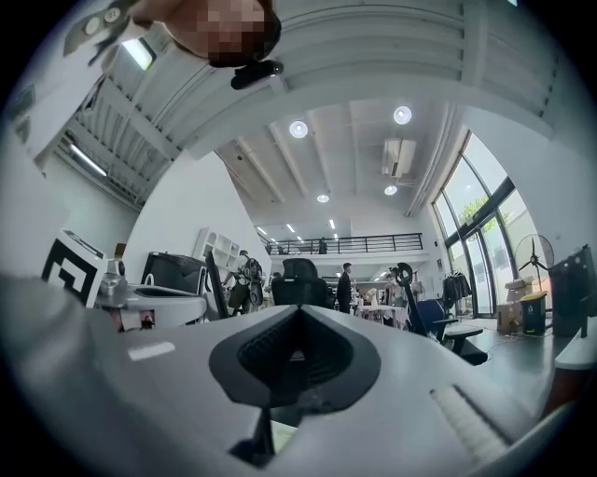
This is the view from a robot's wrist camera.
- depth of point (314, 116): 143 in
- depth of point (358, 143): 163 in
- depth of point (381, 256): 201 in
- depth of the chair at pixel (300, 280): 37 in
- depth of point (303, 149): 197 in
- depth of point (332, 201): 270 in
